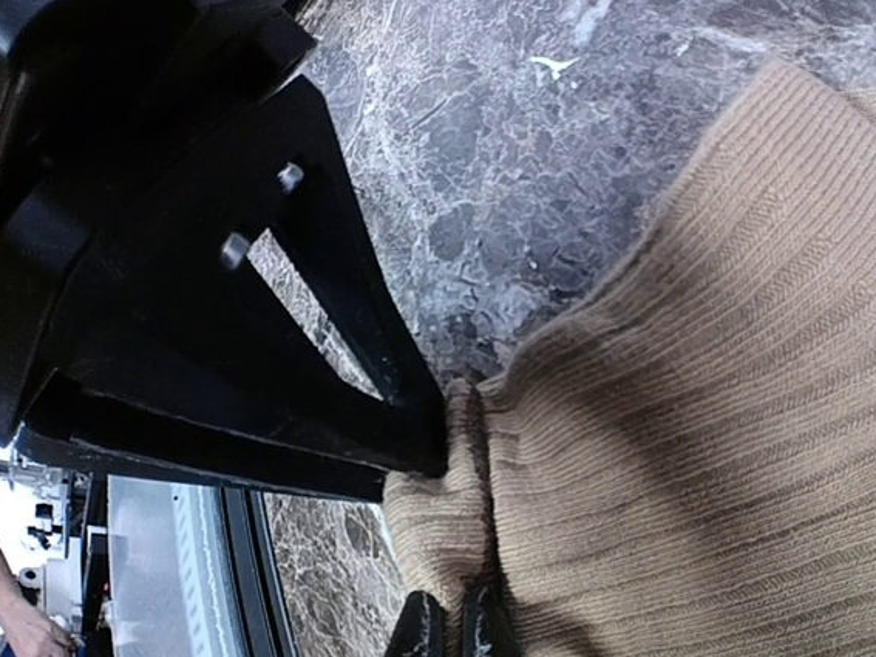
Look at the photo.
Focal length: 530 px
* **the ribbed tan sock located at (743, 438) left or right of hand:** Right.
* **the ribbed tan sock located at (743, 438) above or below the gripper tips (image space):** Above.
